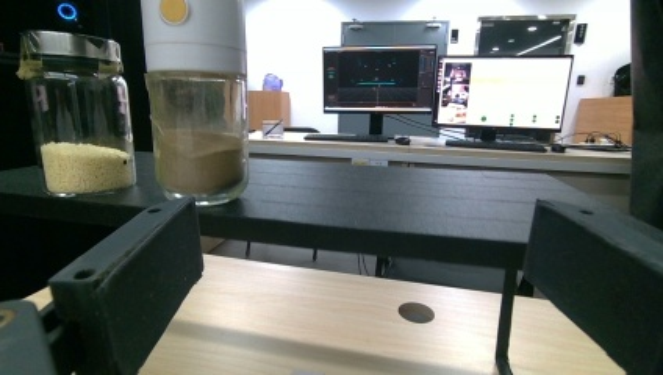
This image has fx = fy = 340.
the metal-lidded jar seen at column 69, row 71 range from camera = 21.4 centimetres
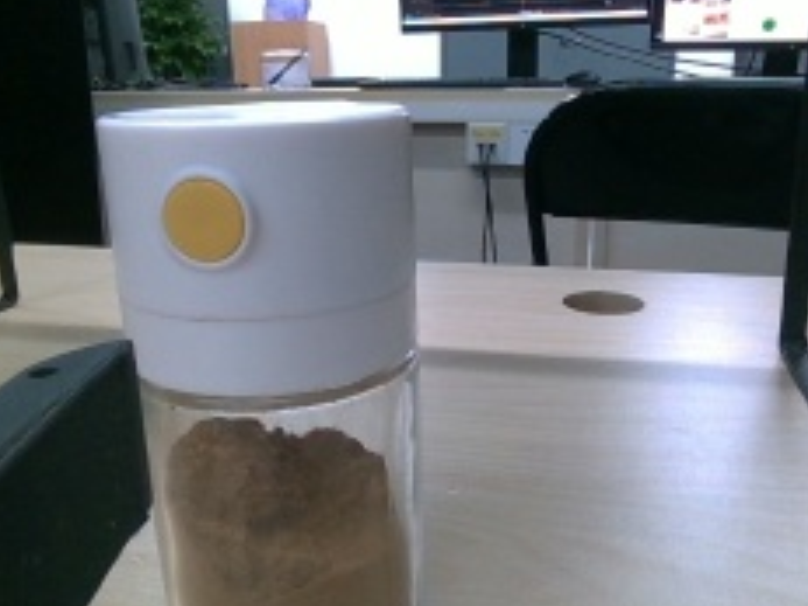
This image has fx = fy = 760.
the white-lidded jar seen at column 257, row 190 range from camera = 12.5 centimetres
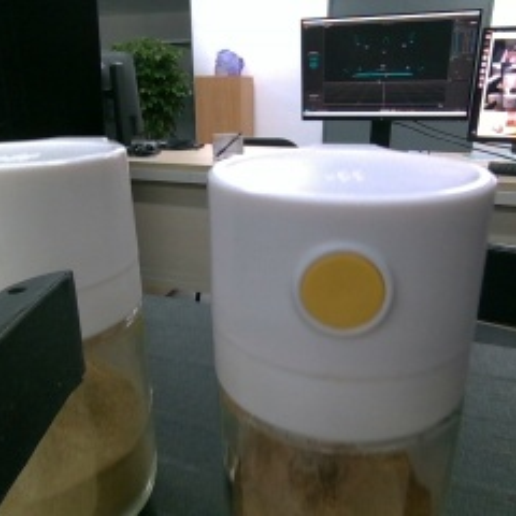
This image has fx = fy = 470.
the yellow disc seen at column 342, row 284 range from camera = 7.8 centimetres
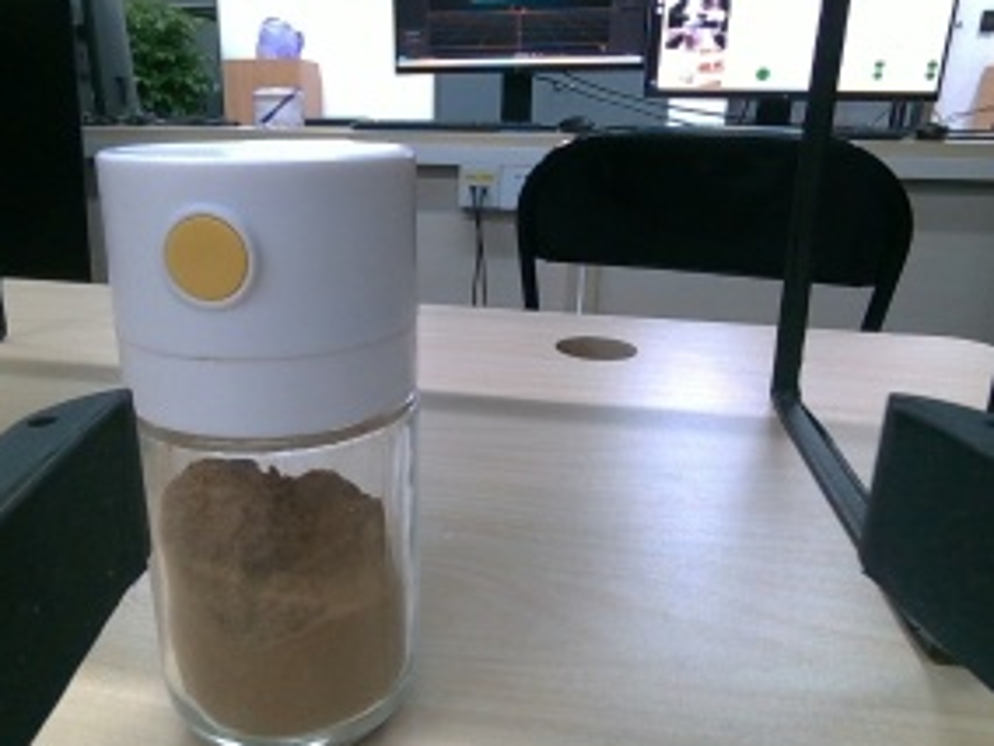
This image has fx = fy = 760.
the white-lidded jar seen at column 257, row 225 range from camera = 12.2 centimetres
